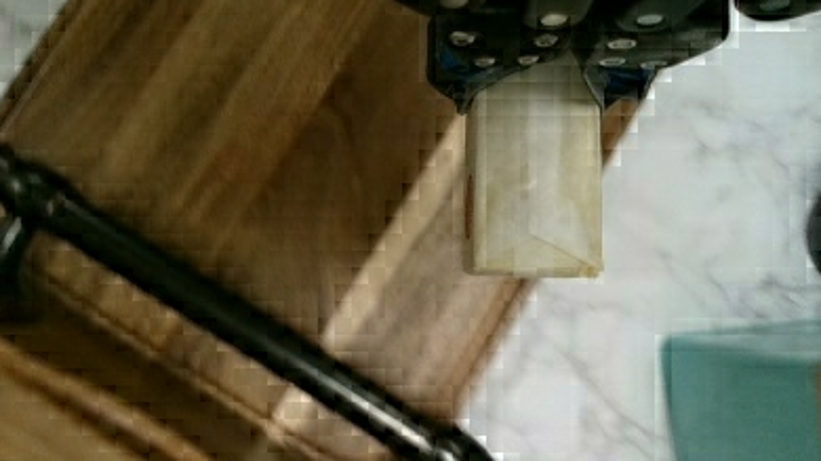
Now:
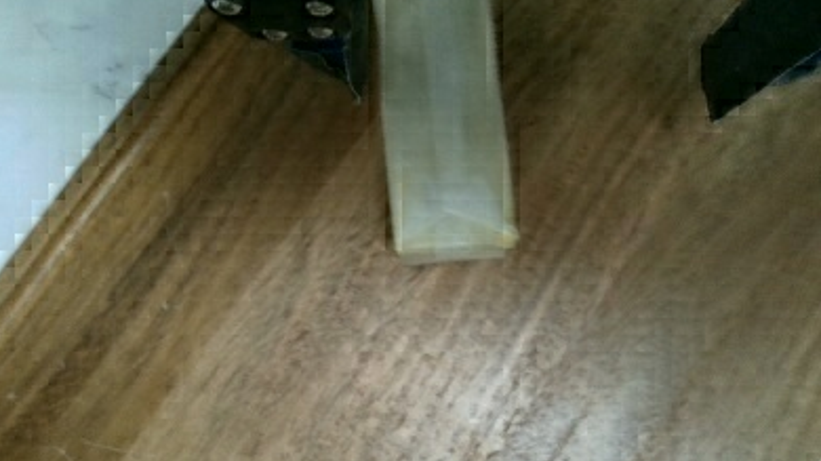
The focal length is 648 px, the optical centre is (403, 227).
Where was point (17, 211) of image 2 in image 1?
out of view
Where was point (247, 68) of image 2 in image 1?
out of view
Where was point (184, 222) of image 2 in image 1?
out of view
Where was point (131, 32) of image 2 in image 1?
out of view
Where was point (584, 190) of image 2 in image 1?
out of view
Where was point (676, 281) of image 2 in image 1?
out of view
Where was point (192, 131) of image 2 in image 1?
out of view
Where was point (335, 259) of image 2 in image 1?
out of view
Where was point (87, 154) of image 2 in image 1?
out of view
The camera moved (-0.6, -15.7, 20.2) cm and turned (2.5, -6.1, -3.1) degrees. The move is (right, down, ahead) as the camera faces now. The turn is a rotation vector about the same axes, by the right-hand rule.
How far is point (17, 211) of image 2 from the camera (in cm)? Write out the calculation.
Same point in image 1: out of view, so can't triangulate
Depth by eye ~ 21.5 cm
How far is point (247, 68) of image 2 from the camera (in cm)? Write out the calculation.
Same point in image 1: out of view, so can't triangulate
Depth by eye ~ 20.8 cm
